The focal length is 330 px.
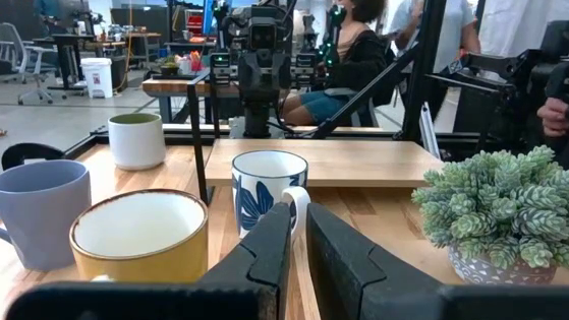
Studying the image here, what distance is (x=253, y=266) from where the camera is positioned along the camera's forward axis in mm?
65

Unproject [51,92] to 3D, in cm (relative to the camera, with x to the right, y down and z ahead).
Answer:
(-381.4, -109.9, 518.9)

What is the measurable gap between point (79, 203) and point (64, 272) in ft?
0.250

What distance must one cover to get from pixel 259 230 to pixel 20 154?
675 millimetres

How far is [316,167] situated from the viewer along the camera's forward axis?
1.771 feet

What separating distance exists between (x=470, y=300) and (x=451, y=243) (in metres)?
0.340

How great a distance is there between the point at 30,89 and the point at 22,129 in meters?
2.112

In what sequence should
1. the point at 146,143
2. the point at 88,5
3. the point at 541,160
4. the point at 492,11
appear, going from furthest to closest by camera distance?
1. the point at 88,5
2. the point at 492,11
3. the point at 146,143
4. the point at 541,160

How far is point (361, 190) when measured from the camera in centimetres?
56.7

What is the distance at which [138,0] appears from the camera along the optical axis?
15.135ft

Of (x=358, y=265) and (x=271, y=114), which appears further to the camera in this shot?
(x=271, y=114)

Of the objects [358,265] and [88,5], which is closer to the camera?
[358,265]

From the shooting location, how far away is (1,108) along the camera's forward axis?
4.271 meters

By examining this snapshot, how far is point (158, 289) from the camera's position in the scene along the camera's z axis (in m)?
0.035

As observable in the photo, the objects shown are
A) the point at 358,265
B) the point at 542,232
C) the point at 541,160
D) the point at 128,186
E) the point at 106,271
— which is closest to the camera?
the point at 358,265

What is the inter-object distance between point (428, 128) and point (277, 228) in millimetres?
713

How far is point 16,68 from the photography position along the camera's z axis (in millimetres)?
5062

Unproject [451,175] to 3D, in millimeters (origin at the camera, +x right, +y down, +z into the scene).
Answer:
(162, 15, 327)

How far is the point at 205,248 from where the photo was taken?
0.777ft

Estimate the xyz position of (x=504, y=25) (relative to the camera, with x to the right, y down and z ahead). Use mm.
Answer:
(1670, -1022, 2557)

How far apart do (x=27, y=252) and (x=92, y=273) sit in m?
0.201

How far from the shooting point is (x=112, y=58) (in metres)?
4.888
